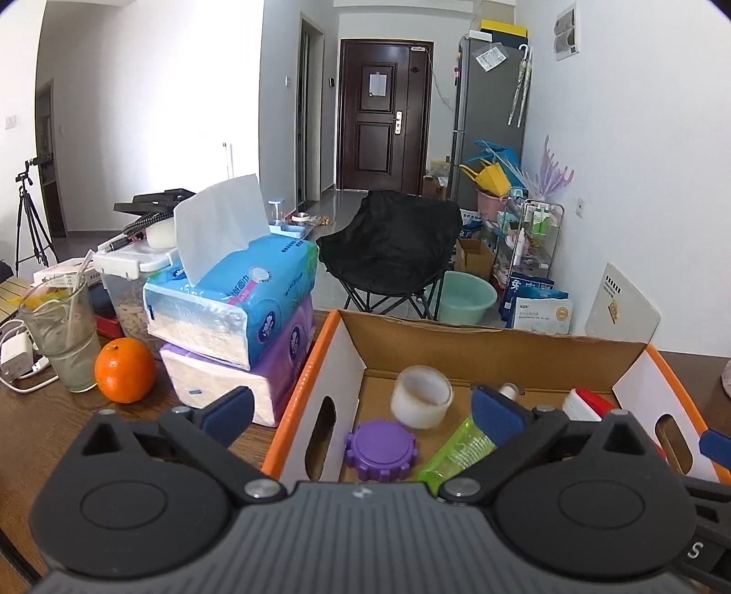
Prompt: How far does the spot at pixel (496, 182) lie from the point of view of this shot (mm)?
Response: 2149 millimeters

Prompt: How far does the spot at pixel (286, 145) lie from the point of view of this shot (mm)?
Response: 2767 millimeters

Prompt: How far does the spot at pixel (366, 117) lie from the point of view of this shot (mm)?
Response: 3939 millimeters

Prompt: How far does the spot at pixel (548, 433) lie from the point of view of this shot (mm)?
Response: 77 millimeters

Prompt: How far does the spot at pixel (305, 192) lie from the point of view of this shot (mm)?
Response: 3586 millimeters

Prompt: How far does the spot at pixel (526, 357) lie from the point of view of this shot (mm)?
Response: 289 millimeters

